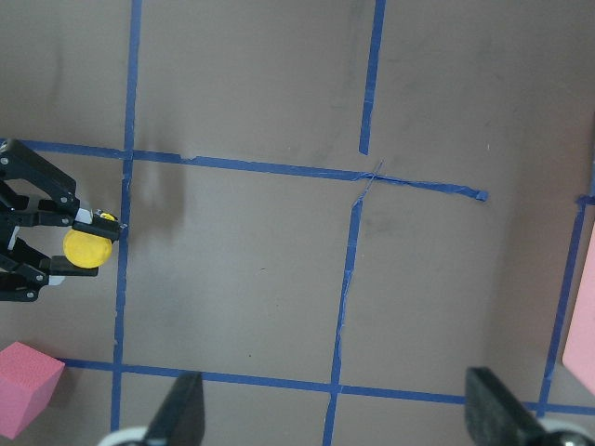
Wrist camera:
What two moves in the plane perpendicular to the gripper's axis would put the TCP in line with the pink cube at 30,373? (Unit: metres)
left: 0.290 m, down: 0.124 m
